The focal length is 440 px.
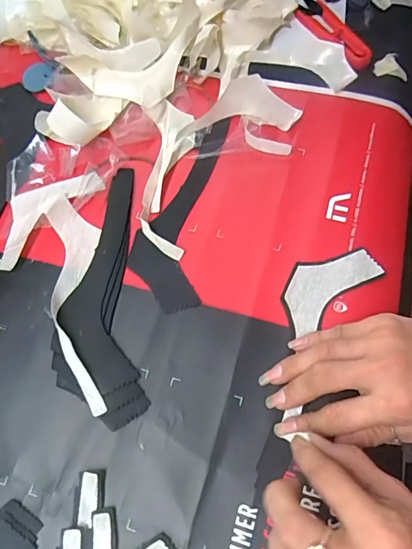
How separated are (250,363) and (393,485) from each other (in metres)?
0.117

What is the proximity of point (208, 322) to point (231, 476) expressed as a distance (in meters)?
0.107

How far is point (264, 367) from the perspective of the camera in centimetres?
31.7

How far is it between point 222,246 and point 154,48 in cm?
20.4

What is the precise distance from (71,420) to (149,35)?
34.6 centimetres

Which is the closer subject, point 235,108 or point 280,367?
point 280,367

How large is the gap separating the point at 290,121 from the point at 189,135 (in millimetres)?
91

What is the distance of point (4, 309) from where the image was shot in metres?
0.342

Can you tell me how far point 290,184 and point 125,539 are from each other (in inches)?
11.53

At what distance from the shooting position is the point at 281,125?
1.280 ft

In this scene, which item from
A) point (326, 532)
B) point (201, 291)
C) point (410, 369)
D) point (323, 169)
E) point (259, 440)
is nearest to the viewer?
point (326, 532)

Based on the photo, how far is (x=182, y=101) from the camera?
1.322 ft

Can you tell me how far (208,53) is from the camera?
1.404 ft

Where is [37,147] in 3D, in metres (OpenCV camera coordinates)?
(-0.150, -0.113, 0.388)

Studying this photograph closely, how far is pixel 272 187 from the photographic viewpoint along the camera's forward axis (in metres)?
0.373

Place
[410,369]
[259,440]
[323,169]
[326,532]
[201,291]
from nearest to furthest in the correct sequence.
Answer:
[326,532]
[410,369]
[259,440]
[201,291]
[323,169]

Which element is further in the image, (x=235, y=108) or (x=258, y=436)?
(x=235, y=108)

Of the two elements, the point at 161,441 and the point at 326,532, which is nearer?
the point at 326,532

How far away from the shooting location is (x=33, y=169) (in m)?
0.386

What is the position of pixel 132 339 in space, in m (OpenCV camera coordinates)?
(-0.055, 0.049, 0.329)

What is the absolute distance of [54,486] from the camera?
296mm

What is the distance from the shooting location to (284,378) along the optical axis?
0.986 ft

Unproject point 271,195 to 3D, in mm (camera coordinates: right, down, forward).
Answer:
(55, -67, 370)
